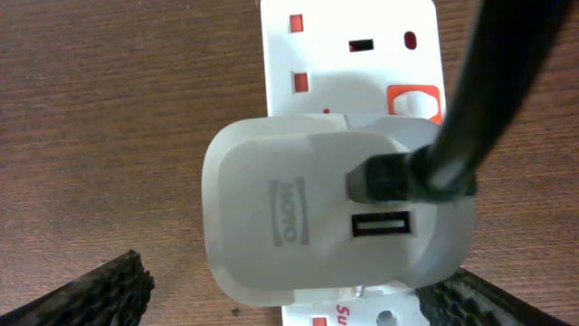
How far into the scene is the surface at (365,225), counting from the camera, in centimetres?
7.4 centimetres from the camera.
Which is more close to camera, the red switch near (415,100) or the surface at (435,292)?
The surface at (435,292), by the look of it.
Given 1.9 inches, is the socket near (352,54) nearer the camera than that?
No.
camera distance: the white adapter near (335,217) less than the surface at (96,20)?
Yes.
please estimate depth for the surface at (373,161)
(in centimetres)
It's roughly 4.7 centimetres from the lens.
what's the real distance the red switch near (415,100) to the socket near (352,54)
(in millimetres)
That's roughly 30 millimetres.
